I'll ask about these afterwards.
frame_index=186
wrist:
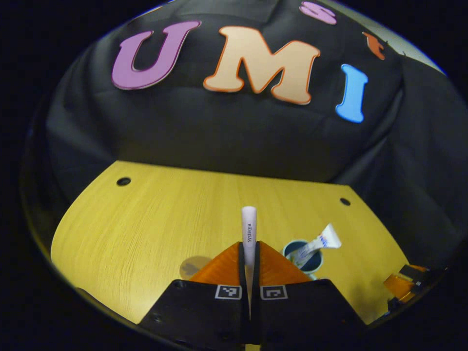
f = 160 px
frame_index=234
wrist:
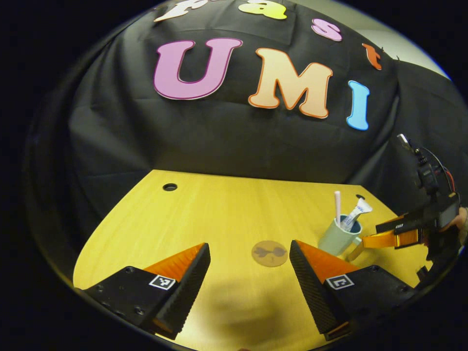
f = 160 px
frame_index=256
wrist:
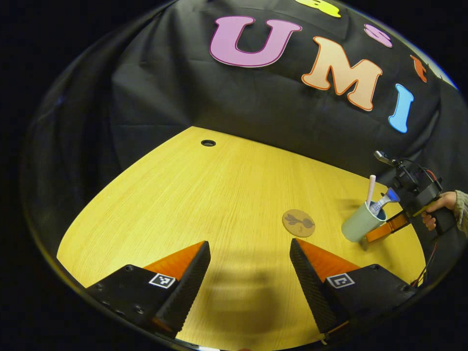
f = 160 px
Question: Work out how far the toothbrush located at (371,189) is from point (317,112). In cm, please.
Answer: 37.1 cm

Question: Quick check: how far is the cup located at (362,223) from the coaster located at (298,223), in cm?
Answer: 16.2 cm

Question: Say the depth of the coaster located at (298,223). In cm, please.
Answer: 30.7 cm

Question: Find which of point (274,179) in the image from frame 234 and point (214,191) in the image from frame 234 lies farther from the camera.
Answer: point (274,179) in the image from frame 234

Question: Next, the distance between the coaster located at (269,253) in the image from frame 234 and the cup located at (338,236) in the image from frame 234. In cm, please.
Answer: 16.0 cm

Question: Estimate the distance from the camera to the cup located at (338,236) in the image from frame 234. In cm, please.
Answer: 26.0 cm

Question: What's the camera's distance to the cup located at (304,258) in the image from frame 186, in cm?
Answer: 18.6 cm

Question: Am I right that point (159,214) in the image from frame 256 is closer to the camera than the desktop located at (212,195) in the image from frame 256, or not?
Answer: yes

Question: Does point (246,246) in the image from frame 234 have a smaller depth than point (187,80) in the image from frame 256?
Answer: yes

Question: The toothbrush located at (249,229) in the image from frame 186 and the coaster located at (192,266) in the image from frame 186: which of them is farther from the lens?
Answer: the coaster

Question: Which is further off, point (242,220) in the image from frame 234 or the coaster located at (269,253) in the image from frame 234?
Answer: point (242,220) in the image from frame 234

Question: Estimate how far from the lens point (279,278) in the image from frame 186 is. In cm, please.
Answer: 7.2 cm

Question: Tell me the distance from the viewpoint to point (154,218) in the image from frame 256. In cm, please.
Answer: 24.4 cm

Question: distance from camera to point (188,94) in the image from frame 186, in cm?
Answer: 36.7 cm

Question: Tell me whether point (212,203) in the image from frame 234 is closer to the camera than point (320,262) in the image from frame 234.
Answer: no

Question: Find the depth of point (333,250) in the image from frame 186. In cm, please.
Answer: 28.8 cm

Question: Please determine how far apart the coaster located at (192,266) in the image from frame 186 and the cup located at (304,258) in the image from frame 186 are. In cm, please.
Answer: 19.5 cm

